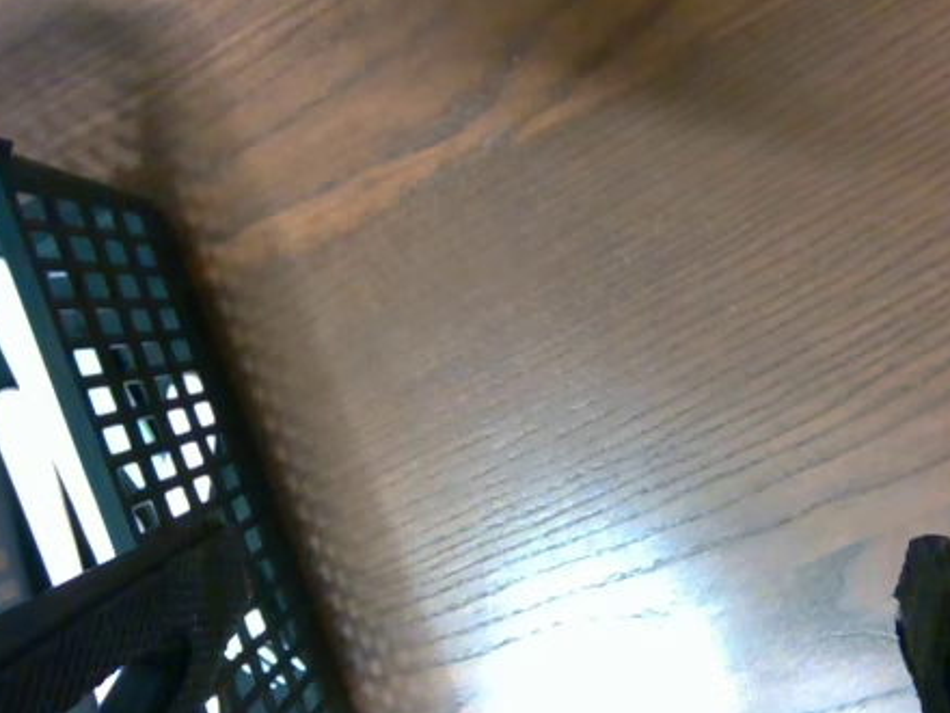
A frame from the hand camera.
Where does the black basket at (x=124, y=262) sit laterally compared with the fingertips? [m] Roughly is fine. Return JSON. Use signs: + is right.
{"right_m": -0.15}

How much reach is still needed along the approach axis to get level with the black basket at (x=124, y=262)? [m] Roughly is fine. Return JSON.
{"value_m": 0.15}

